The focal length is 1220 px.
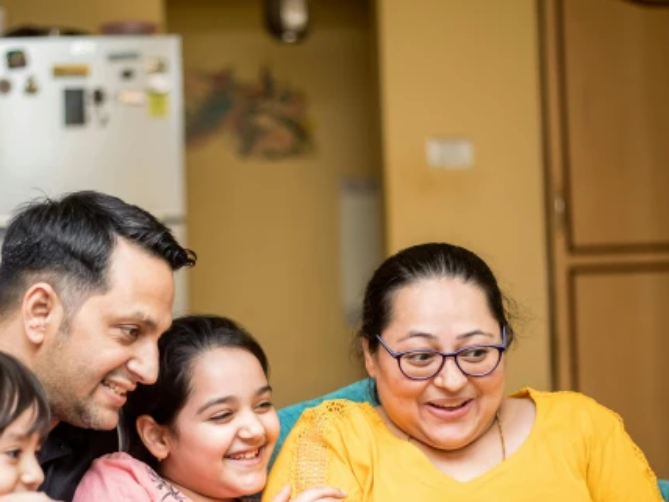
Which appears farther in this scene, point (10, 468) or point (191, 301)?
point (191, 301)

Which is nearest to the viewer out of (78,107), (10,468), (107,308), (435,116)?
(10,468)

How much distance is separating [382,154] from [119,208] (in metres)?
3.97

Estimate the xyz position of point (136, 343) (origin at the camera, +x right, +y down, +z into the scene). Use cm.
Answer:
(-27, 12, 163)

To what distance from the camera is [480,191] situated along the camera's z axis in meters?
5.61

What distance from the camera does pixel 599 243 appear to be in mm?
5603

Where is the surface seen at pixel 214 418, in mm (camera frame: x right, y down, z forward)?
(-168, 235, 1696)

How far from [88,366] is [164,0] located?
15.3 ft

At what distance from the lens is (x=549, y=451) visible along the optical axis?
1698 mm

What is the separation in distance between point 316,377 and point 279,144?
1.21 metres

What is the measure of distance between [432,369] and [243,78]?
4.78 m

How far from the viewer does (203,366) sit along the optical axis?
1715mm

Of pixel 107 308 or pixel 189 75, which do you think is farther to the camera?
pixel 189 75

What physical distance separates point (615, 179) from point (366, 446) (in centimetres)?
416

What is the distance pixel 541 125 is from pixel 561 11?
0.52 metres

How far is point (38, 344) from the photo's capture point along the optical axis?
1.61 metres

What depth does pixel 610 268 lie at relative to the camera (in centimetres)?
559

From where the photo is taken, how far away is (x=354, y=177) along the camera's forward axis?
6.34m

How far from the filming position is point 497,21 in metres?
5.66

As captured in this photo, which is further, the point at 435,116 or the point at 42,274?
the point at 435,116

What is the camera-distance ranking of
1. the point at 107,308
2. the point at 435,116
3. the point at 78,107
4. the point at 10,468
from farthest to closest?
1. the point at 435,116
2. the point at 78,107
3. the point at 107,308
4. the point at 10,468

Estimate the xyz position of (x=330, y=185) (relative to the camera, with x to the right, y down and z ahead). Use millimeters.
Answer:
(-22, -338, 6333)

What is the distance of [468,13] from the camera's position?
565 cm
